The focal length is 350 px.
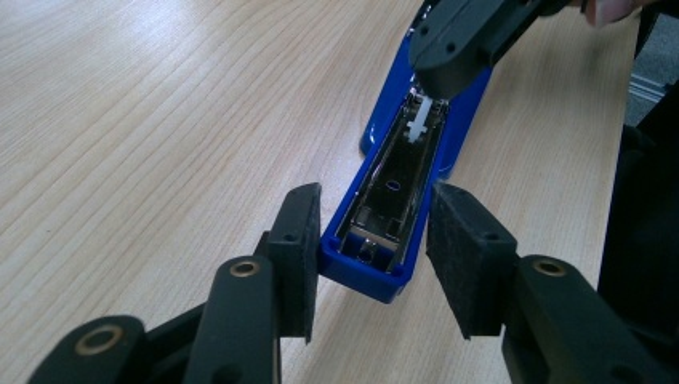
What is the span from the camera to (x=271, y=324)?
0.180 feet

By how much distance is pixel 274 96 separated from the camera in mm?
197

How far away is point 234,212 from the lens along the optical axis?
0.537 feet

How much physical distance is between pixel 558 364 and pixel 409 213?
47 mm

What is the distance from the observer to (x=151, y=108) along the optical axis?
0.619ft

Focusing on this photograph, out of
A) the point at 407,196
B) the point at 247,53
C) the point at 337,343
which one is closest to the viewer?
the point at 407,196

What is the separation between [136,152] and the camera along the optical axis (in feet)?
0.57

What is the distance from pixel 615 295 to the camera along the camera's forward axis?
0.648ft

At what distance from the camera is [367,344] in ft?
0.46

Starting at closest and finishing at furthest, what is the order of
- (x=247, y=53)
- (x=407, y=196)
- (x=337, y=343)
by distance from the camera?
(x=407, y=196) → (x=337, y=343) → (x=247, y=53)

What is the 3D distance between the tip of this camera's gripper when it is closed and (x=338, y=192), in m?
0.06

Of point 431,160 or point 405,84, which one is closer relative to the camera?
point 431,160

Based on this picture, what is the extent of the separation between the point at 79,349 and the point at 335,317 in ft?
0.34

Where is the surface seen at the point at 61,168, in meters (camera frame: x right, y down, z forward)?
(-0.136, -0.011, 0.169)

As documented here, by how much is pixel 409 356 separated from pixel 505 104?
5.99 inches

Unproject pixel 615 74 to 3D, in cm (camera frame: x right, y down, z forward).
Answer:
(17.9, -7.6, 22.2)

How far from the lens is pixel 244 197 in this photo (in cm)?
16.7

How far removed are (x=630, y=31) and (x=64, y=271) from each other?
0.37 meters

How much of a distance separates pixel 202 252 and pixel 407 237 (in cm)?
10.6

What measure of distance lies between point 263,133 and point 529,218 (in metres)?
0.14

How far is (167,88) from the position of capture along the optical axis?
0.641 ft

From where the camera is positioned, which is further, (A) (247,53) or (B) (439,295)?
(A) (247,53)

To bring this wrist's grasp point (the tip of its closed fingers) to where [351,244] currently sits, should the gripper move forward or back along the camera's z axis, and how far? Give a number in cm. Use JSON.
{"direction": "back", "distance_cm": 2.8}

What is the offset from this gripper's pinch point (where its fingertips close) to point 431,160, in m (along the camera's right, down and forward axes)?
(0.020, -0.017, 0.001)

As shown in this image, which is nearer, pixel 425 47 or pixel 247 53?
pixel 425 47

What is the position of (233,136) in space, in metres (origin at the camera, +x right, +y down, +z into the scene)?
(-0.056, -0.029, 0.183)

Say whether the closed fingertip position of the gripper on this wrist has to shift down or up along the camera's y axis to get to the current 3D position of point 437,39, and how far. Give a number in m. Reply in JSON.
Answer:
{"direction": "up", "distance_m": 0.055}
